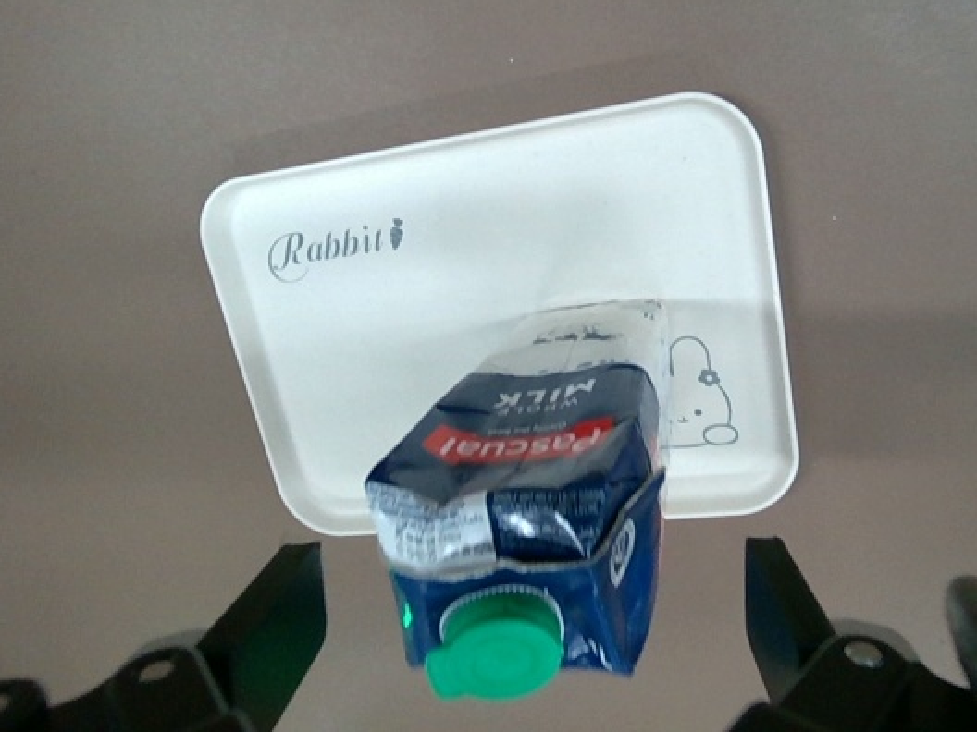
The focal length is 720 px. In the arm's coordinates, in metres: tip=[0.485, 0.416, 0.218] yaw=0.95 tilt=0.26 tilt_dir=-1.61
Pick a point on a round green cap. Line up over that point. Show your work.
Round green cap: pixel (500, 649)
Going straight down, the gripper lands at: (545, 528)
Gap right in the picture ~ -0.007 m
Gap up in the picture ~ -0.025 m
Picture right, in the arm's axes = (cos(yaw), sin(yaw)) = (cos(0.95), sin(0.95)) = (0.582, 0.813)
Picture up, in the arm's axes = (-sin(yaw), cos(yaw)) = (-0.813, 0.582)
Move = gap right * picture right + gap up * picture up = -0.007 * (0.582, 0.813) + (-0.025) * (-0.813, 0.582) = (0.016, -0.020) m
Goal = tip + move = (0.485, 0.416) + (0.016, -0.020) = (0.501, 0.396) m
Distance to move = sqrt(0.016**2 + (-0.020)**2) = 0.026 m
Lined up before the move (within 0.02 m)? 0.026 >= 0.02, so no
